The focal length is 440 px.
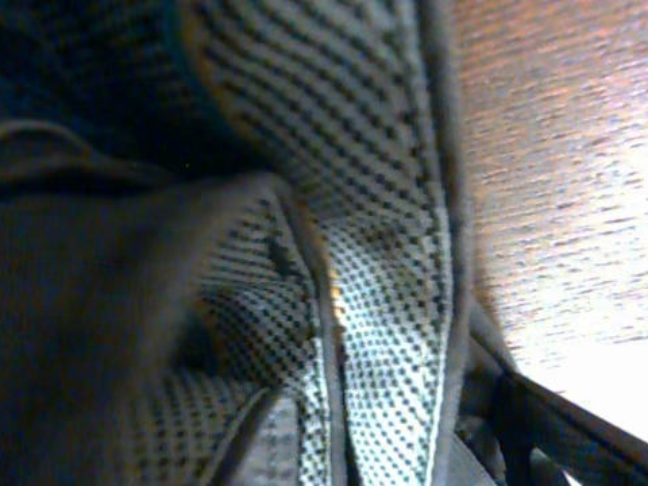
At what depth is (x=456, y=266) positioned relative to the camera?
75 mm

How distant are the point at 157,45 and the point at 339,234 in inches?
1.52

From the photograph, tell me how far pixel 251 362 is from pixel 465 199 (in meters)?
0.048

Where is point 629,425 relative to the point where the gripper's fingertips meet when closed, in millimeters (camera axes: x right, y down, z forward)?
(80, 9, 13)

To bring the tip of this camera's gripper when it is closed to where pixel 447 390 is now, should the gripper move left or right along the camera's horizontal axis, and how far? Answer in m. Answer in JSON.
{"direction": "right", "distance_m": 0.030}

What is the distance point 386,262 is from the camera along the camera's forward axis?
0.238 feet

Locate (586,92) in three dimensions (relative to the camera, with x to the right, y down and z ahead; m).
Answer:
(0.043, -0.025, 0.075)

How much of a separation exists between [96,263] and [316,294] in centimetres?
3.5

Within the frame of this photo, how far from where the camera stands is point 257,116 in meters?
0.062

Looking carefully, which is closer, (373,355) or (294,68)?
(294,68)

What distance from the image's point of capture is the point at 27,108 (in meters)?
0.068

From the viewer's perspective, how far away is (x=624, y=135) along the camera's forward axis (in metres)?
0.078

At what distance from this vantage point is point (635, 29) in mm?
71

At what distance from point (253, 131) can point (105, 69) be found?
0.081 feet

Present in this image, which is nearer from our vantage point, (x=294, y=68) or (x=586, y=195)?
(x=294, y=68)

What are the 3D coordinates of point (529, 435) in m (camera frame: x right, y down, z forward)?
(0.039, 0.036, 0.085)

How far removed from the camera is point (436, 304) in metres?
0.075

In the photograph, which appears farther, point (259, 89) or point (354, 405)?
point (354, 405)

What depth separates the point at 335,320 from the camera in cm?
7.9

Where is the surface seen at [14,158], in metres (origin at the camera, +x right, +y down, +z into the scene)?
(-0.050, -0.014, 0.066)

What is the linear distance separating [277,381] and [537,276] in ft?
0.181

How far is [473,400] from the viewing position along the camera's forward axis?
97 millimetres

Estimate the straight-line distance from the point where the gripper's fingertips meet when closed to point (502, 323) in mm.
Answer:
49
